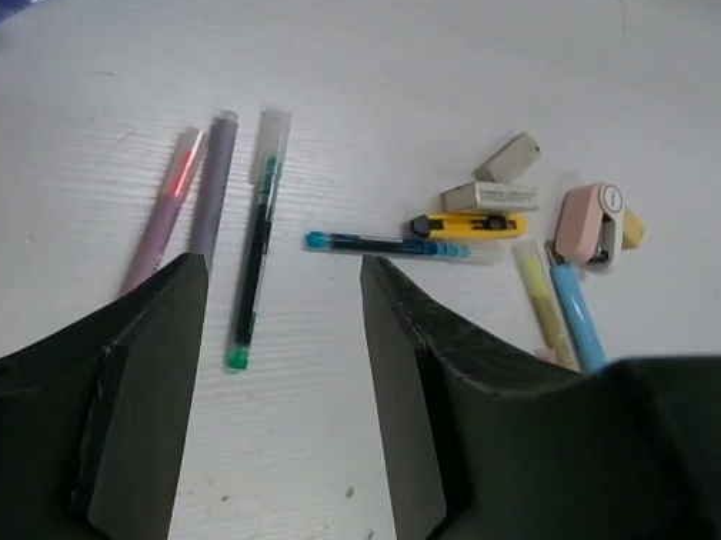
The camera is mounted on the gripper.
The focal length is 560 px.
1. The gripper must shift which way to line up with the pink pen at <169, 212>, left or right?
left
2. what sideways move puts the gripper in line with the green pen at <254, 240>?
left 0.8 in
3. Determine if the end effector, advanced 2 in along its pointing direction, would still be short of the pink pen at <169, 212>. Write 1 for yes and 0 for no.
1
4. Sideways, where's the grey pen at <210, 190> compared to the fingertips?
left 1.6 in
